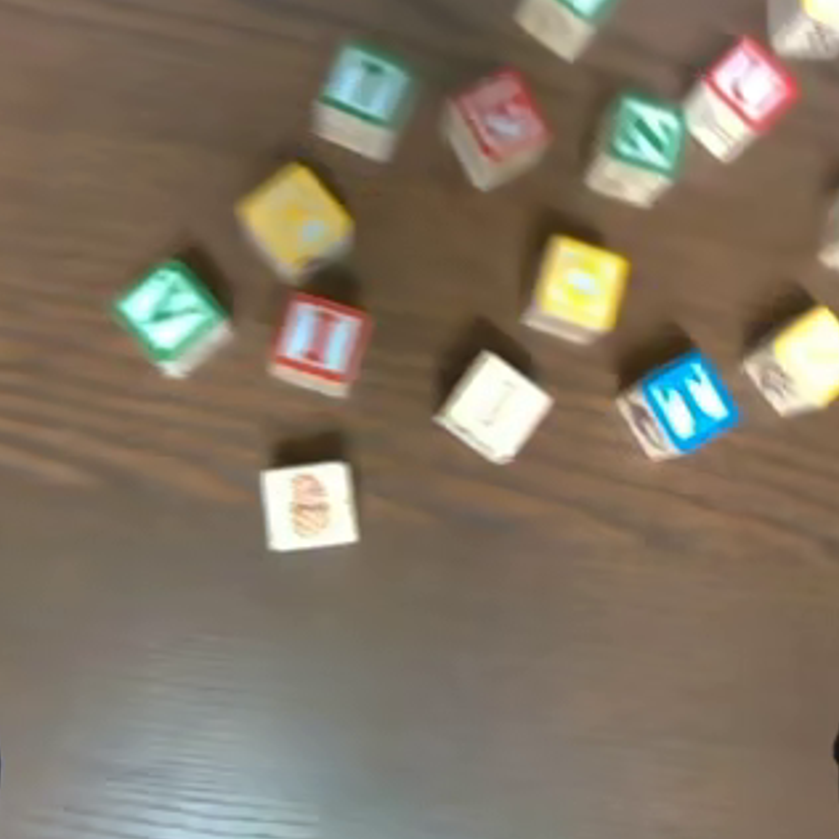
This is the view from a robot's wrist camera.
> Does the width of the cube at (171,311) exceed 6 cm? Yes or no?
No.
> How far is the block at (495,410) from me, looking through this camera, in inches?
12.9 in.
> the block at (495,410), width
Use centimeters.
3.2 cm.
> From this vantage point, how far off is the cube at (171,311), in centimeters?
32.2 cm.
